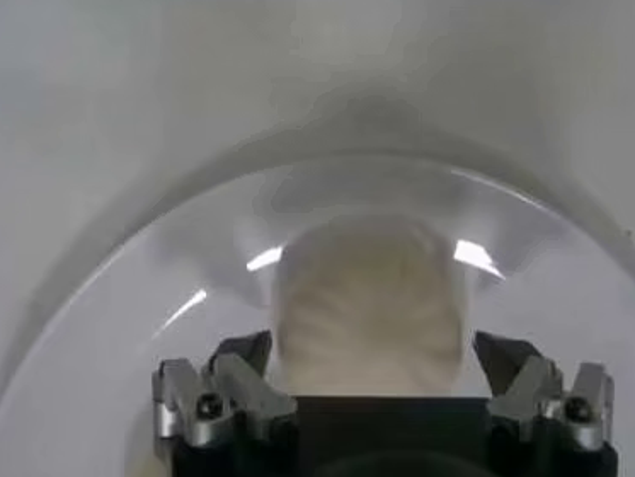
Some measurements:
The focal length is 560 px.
Query: Depth of pixel [532, 258] from the viewer, in m?
Result: 0.235 m
Query: In terms of distance to the camera, which is greater: pixel [109, 275] or pixel [596, 138]?
Result: pixel [596, 138]
Query: Depth to pixel [547, 75], please. In m, please.
Result: 0.261 m
Query: please estimate depth for pixel [16, 21]
In m, please.
Result: 0.247 m
